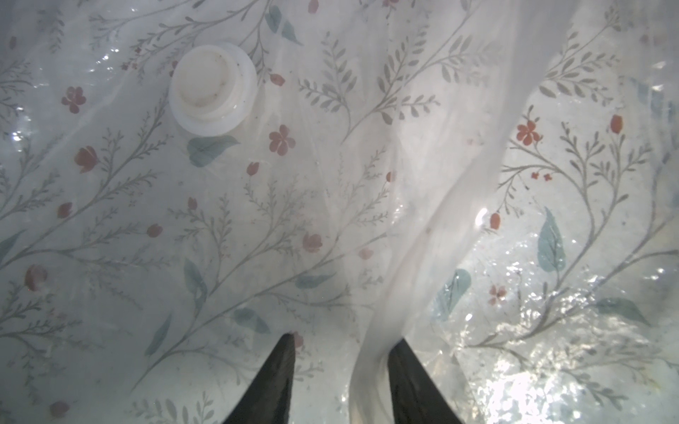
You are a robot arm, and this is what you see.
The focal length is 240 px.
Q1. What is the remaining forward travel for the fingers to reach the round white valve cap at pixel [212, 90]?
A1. approx. 9.8 cm

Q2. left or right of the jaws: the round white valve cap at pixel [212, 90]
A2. left

